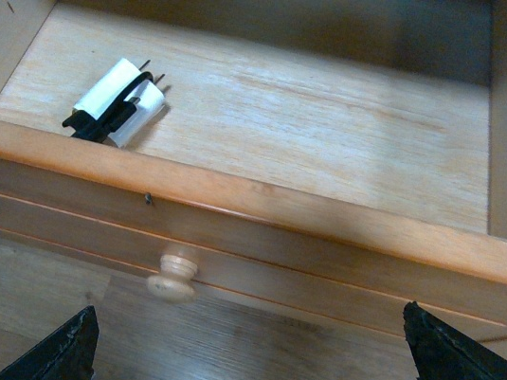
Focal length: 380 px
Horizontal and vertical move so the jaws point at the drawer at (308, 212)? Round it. I'd say 2 cm right and 2 cm up.
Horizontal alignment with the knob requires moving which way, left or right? From what I can see, left.
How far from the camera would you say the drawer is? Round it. Depth: 11 cm.
